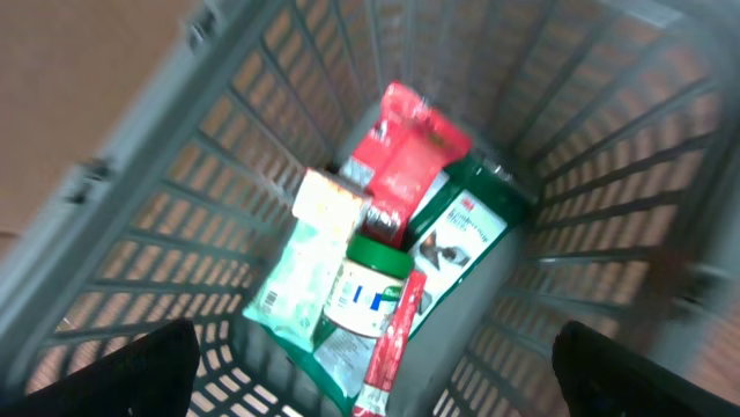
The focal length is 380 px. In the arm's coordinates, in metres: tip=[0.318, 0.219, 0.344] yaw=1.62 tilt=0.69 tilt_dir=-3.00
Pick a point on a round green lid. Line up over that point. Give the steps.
Round green lid: at (368, 253)
Spot straight below the gripper: (390, 309)
Error right in the image ≈ -0.020 m
Error up in the image ≈ 0.050 m
Image right, in the arm's axes = (cos(yaw), sin(yaw)) = (cos(1.62), sin(1.62)) = (-0.049, 0.999)
Image up, in the arm's axes = (-sin(yaw), cos(yaw)) = (-0.999, -0.049)
Move = error right * image right + error up * image up = -0.020 * (-0.049, 0.999) + 0.050 * (-0.999, -0.049) = (-0.049, -0.022) m
New position = tip + move = (0.318, 0.219) + (-0.049, -0.022) = (0.269, 0.197) m
Distance to move = sqrt((-0.049)^2 + (-0.022)^2) = 0.054 m
Lined up to begin with (within 0.02 m)? 0.054 >= 0.02, so no
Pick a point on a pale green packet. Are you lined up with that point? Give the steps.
Pale green packet: at (286, 305)
Spot straight below the gripper: (390, 309)
Error right in the image ≈ -0.108 m
Error up in the image ≈ 0.001 m
Image right, in the arm's axes = (cos(yaw), sin(yaw)) = (cos(1.62), sin(1.62)) = (-0.049, 0.999)
Image up, in the arm's axes = (-sin(yaw), cos(yaw)) = (-0.999, -0.049)
Move = error right * image right + error up * image up = -0.108 * (-0.049, 0.999) + 0.001 * (-0.999, -0.049) = (0.004, -0.108) m
New position = tip + move = (0.318, 0.219) + (0.004, -0.108) = (0.322, 0.111) m
Distance to move = sqrt(0.004^2 + (-0.108)^2) = 0.108 m
Lined up (within 0.02 m)? 0.108 >= 0.02, so no
